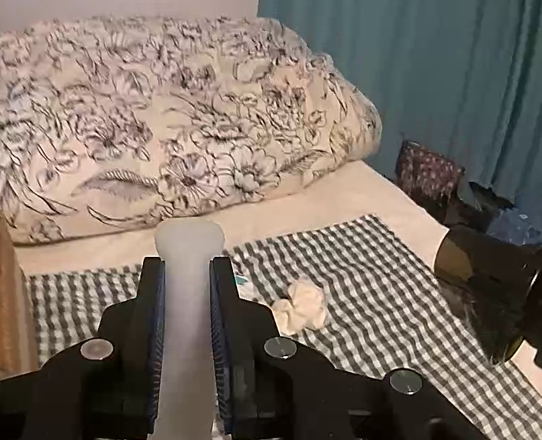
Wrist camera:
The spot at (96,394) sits 6.9 centimetres from the camera.
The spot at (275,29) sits 97.6 centimetres from the camera.
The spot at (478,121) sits 210.9 centimetres from the camera.
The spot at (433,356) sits 50.6 centimetres from the camera.
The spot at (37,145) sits 53.2 centimetres from the camera.
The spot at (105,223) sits 59.5 centimetres from the camera.
